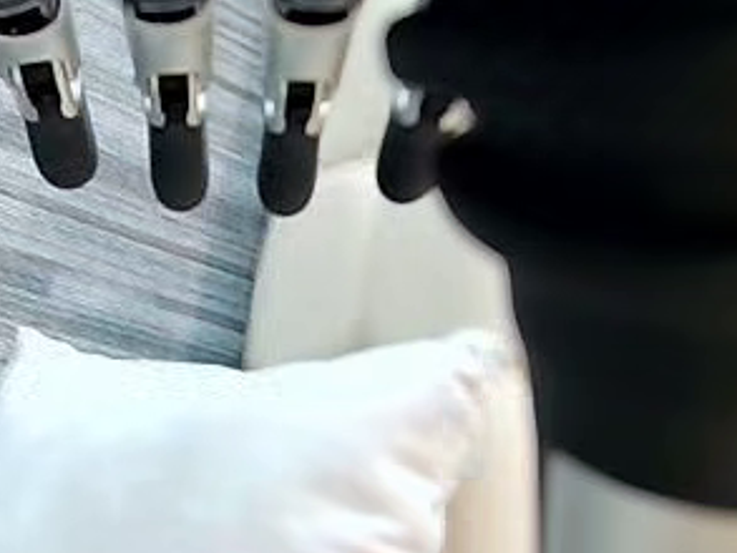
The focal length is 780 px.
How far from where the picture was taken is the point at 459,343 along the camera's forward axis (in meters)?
0.407

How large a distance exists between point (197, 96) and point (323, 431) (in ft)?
0.801

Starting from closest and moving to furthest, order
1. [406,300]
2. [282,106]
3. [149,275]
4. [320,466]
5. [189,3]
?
[189,3] < [282,106] < [320,466] < [406,300] < [149,275]

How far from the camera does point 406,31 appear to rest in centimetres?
6.5

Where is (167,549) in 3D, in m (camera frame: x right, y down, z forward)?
(-0.106, 0.144, 0.401)

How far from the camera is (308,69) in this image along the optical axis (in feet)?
0.508

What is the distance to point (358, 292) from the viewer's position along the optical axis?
23.49 inches

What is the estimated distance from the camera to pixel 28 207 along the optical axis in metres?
0.616

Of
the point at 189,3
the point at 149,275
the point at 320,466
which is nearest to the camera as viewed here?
the point at 189,3

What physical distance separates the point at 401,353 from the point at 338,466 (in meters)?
0.067

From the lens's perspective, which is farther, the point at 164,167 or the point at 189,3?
the point at 164,167

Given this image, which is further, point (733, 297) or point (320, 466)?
point (320, 466)

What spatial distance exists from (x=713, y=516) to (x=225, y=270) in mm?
687

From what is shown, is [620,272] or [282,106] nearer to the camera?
[620,272]

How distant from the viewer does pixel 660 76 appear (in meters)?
0.051

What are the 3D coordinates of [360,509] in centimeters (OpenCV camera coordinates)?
(-0.4, 11.3, 37.8)

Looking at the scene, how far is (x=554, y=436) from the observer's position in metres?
0.068

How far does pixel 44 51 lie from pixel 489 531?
346 millimetres

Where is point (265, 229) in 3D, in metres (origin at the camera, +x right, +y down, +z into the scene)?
(-0.101, -0.045, 0.759)

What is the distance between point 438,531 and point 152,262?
395mm

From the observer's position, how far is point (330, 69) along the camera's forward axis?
0.157 meters

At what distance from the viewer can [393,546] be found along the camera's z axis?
378 millimetres
